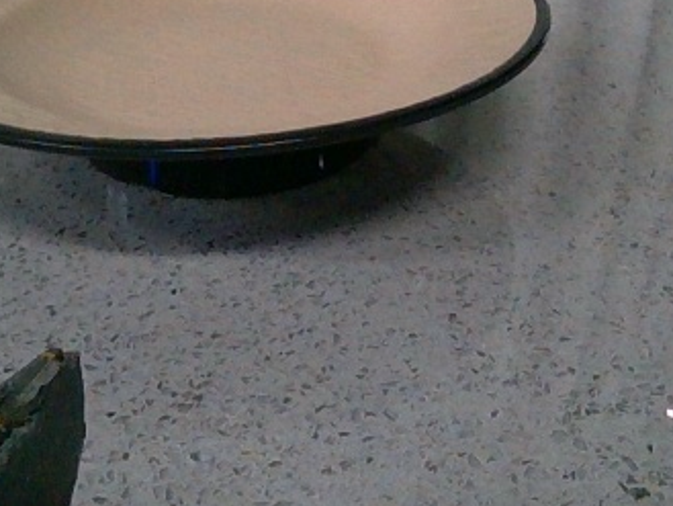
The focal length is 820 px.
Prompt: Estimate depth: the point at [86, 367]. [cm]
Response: 20.0 cm.

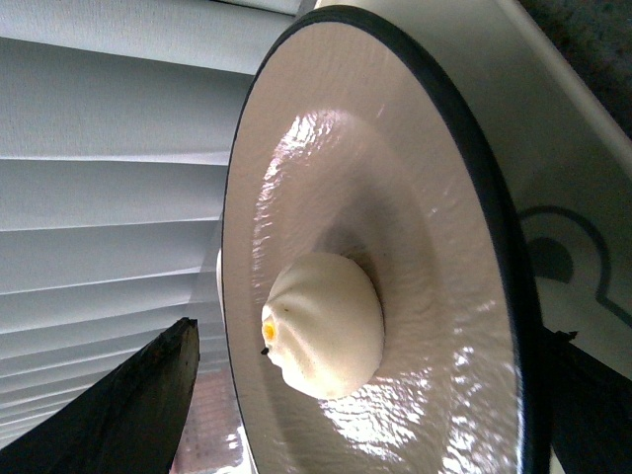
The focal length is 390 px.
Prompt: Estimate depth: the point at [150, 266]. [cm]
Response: 56.8 cm.

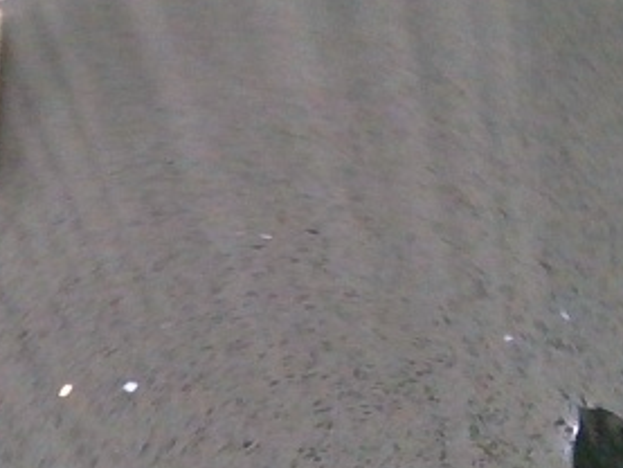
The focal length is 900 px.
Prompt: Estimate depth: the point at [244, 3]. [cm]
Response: 54.2 cm.

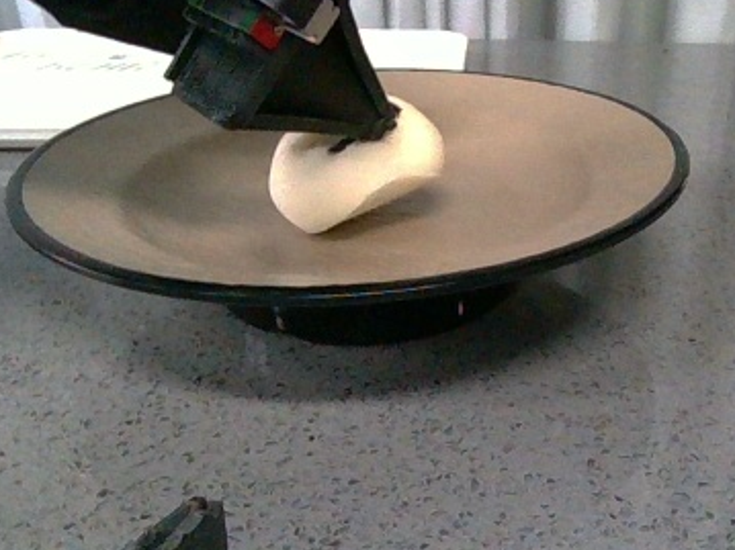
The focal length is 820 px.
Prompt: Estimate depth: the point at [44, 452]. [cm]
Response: 22.9 cm.

